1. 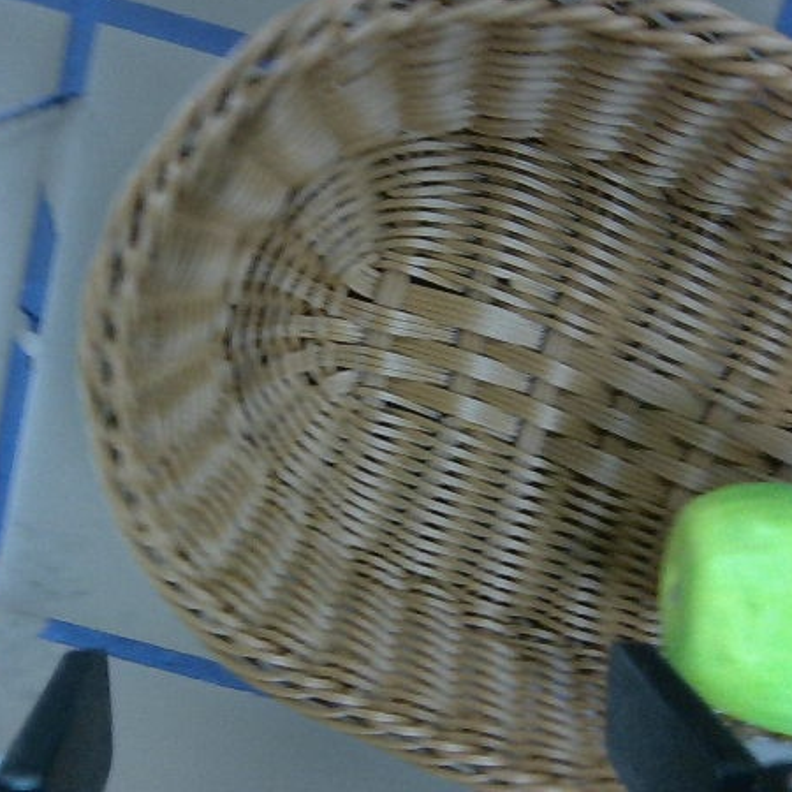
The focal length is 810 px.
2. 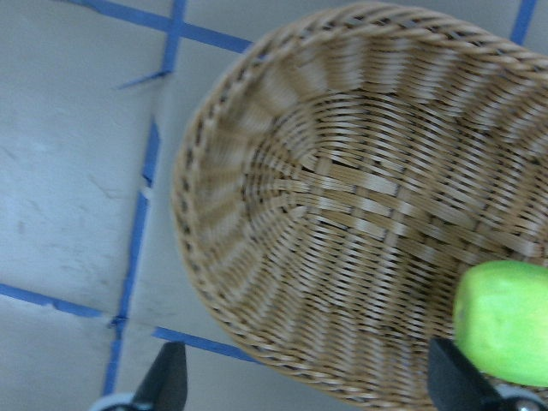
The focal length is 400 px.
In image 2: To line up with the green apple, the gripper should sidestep right.
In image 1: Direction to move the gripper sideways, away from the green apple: left.
